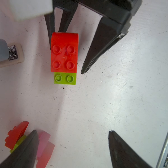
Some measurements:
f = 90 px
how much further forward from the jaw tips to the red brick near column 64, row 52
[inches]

2.4

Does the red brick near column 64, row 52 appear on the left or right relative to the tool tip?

left

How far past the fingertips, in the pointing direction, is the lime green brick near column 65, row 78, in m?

0.056

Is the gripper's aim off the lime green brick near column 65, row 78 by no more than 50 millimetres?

Yes.

